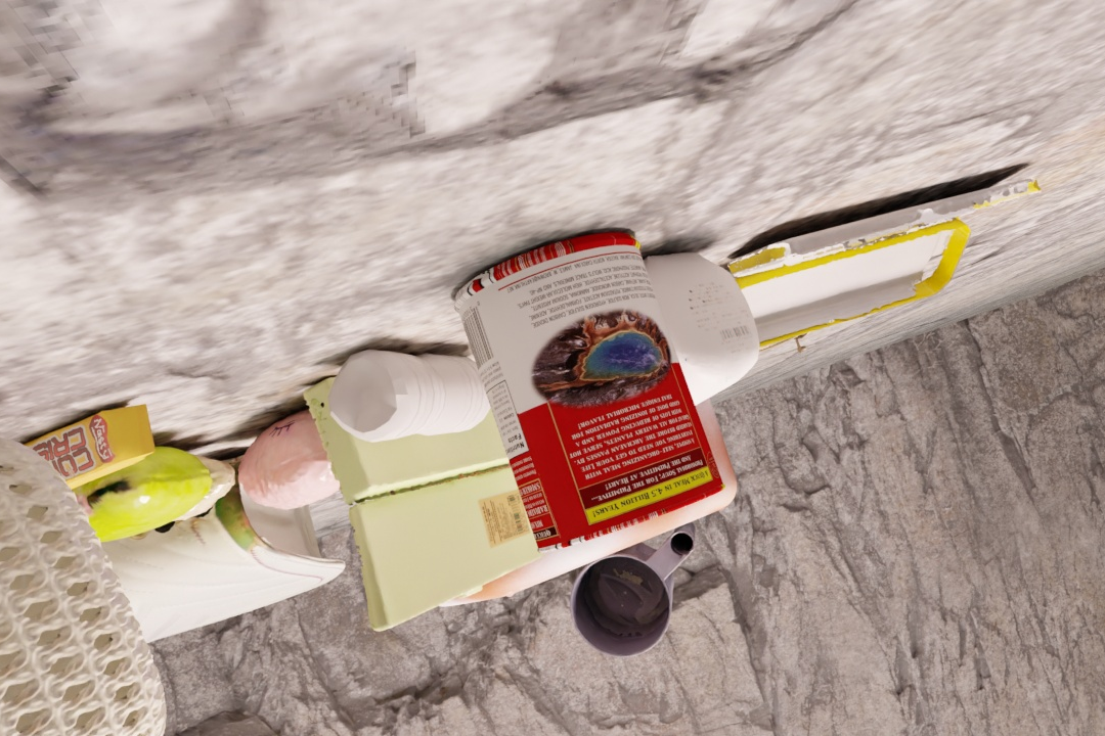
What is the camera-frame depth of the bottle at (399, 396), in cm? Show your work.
Edge pixels: (328, 403), (483, 385)
Actual size parallel to the image plane ~ 8.4 cm
Apparent size = sqrt((483 - 328)**2 + (403 - 385)**2) = 156 px
Focal length ~ 940 px
Depth = focal length * actual size / apparent size = 940 * 8.4 / 156 = 50.6 cm
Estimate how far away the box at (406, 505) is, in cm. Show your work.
Edge pixels: (330, 379), (402, 623)
Actual size parallel to the image plane ~ 15.3 cm
Apparent size = sqrt((402 - 330)**2 + (623 - 379)**2) = 254 px
Depth = focal length * actual size / apparent size = 940 * 15.3 / 254 = 56.6 cm
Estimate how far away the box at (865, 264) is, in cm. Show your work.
Edge pixels: (738, 286), (1041, 187)
Actual size parallel to the image plane ~ 19.9 cm
Apparent size = sqrt((1041 - 738)**2 + (286 - 187)**2) = 319 px
Depth = focal length * actual size / apparent size = 940 * 19.9 / 319 = 58.6 cm
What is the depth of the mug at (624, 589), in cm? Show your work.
Edge pixels: (691, 524), (592, 646)
Actual size parallel to the image plane ~ 13.6 cm
Apparent size = sqrt((691 - 592)**2 + (646 - 524)**2) = 157 px
Depth = focal length * actual size / apparent size = 940 * 13.6 / 157 = 81.4 cm
